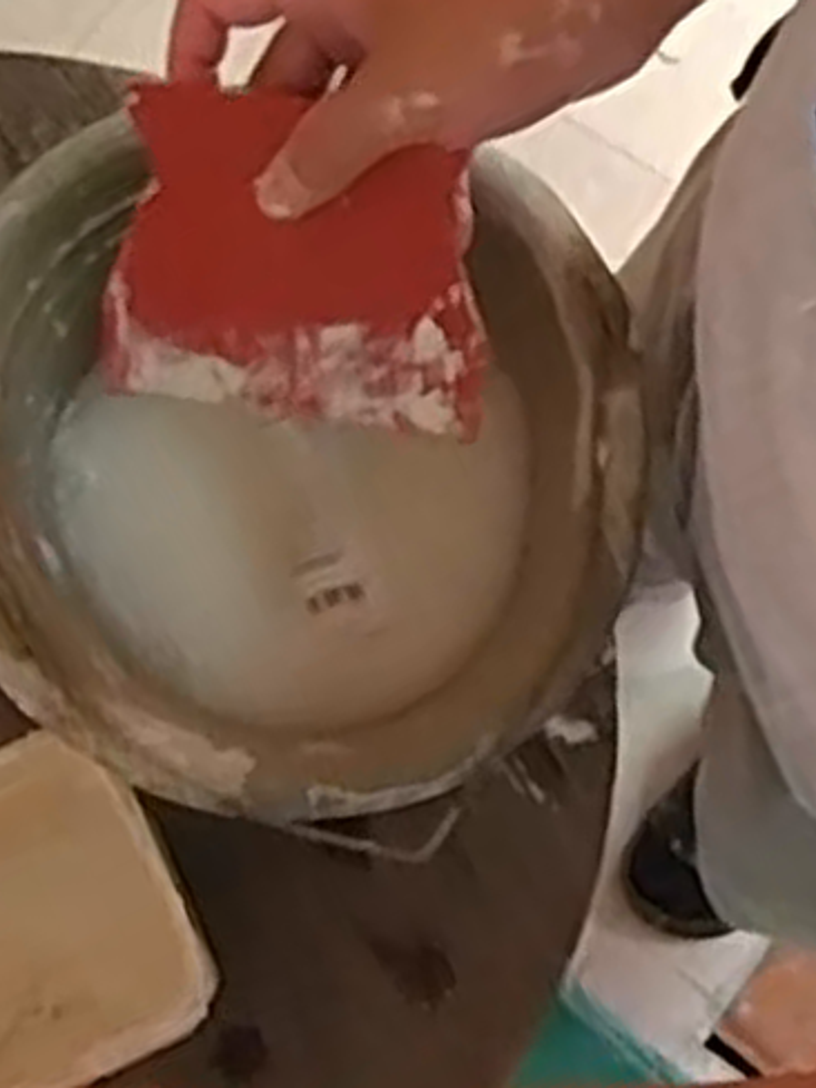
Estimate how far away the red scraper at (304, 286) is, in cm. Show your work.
Edges: (103, 314), (481, 314)
Actual size ≈ 11.9 cm
Apparent size = 481 - 103 = 378 px
Focal length ≈ 1630 px
Depth = focal length × actual size / apparent size = 1630 × 11.9 / 378 = 51.3 cm
